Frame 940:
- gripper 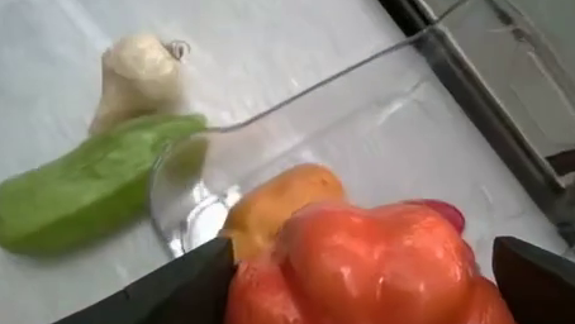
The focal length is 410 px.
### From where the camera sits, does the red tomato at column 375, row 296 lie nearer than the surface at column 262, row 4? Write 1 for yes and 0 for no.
1

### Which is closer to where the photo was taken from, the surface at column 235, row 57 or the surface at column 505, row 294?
the surface at column 505, row 294

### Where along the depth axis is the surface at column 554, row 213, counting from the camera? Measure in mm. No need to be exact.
roughly 336 mm

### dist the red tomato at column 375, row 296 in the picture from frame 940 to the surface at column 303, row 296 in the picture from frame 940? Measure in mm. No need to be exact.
roughly 14 mm

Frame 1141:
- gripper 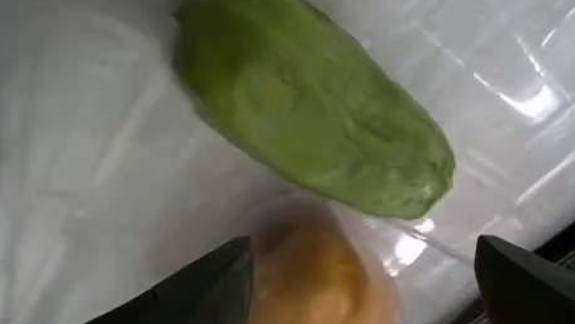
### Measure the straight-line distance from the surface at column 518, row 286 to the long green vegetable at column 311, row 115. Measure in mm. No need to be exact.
roughly 61 mm

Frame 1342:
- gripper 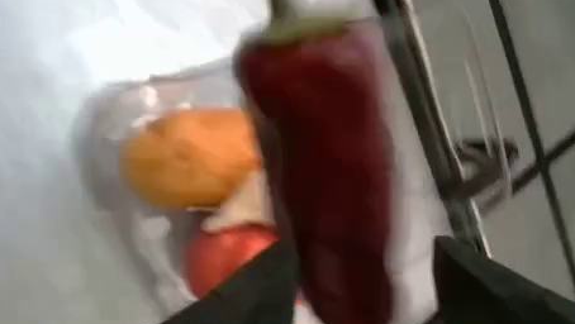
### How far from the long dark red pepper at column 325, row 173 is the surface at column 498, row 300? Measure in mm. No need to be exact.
roughly 48 mm

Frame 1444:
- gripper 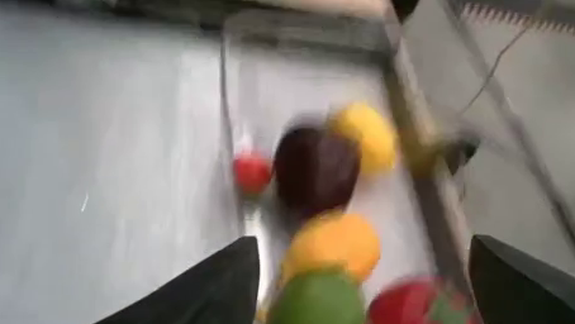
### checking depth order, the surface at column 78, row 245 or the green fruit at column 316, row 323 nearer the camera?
the green fruit at column 316, row 323

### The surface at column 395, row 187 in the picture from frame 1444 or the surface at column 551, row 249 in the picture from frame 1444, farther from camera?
the surface at column 551, row 249 in the picture from frame 1444

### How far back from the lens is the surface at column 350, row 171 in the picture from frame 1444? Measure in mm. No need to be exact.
roughly 280 mm

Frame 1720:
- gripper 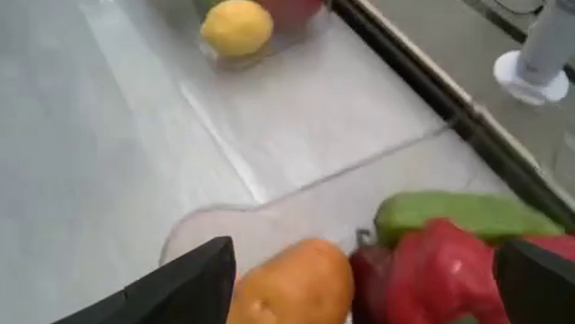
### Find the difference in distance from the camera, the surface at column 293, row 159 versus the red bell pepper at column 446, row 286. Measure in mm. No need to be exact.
roughly 152 mm

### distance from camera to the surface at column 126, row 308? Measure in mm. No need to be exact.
roughly 69 mm

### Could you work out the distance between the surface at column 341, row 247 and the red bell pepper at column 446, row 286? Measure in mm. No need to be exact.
roughly 109 mm

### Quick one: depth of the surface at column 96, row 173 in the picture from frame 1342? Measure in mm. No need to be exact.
roughly 279 mm

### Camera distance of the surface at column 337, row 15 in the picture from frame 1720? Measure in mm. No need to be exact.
roughly 476 mm

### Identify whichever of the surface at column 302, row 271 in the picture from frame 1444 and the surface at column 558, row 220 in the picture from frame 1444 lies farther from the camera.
the surface at column 558, row 220 in the picture from frame 1444

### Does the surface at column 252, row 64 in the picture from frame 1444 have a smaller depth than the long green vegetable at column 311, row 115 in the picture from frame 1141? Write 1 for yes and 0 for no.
0

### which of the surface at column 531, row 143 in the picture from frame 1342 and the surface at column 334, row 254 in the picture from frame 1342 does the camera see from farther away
the surface at column 531, row 143 in the picture from frame 1342

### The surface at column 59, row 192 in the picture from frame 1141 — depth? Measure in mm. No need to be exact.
roughly 144 mm

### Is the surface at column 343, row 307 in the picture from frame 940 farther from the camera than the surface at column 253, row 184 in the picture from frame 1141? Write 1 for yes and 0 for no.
0

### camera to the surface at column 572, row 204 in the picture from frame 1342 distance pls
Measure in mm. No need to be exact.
roughly 1871 mm

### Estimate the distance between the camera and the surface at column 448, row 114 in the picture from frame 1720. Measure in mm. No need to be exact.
roughly 377 mm

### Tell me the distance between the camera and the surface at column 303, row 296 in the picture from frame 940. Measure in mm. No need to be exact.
roughly 79 mm

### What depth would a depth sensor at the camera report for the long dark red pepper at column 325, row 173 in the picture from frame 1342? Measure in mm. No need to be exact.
roughly 100 mm

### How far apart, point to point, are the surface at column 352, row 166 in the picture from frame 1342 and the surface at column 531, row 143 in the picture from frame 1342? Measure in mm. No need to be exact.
roughly 1964 mm

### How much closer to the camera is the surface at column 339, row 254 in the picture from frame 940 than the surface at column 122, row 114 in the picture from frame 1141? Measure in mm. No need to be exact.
54 mm

